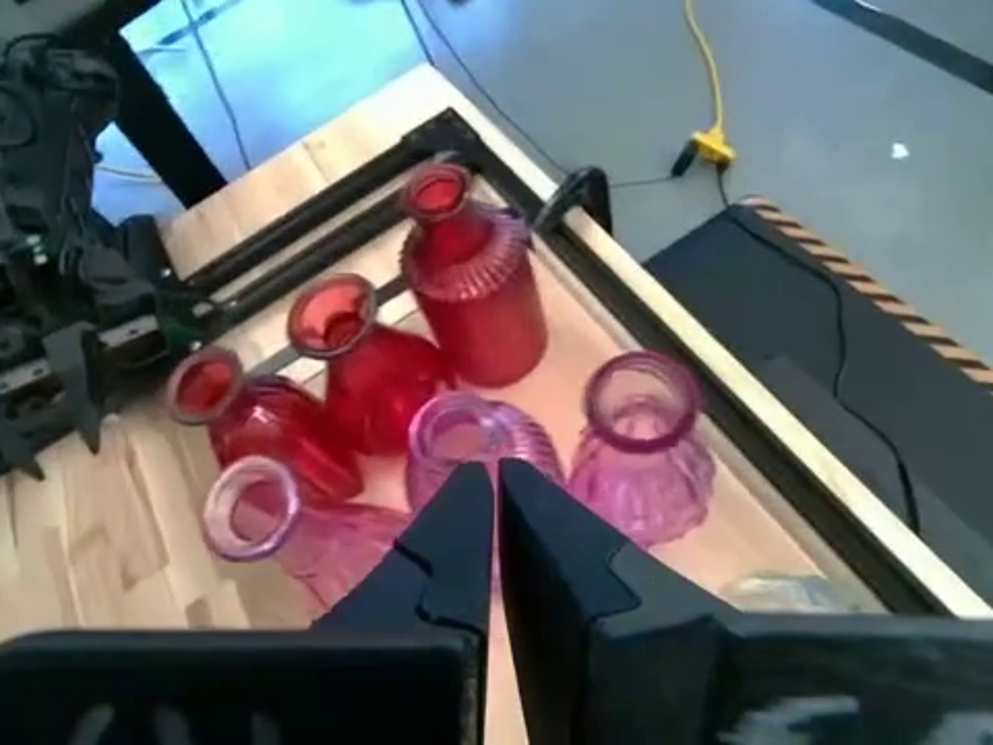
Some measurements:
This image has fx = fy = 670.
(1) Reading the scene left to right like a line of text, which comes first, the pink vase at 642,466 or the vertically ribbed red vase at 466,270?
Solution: The vertically ribbed red vase.
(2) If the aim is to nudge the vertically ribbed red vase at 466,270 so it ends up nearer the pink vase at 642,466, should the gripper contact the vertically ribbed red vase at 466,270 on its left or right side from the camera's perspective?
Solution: Left.
